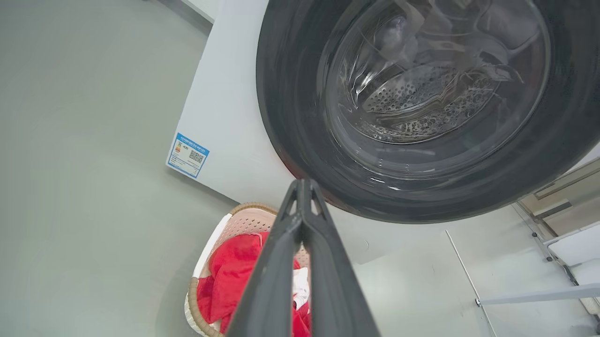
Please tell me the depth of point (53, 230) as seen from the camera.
0.334 m
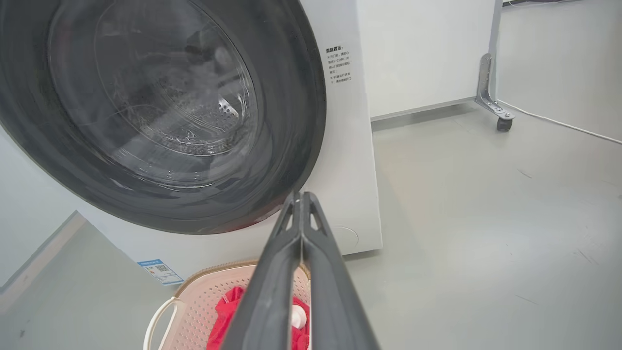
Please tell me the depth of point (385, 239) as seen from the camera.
0.604 m
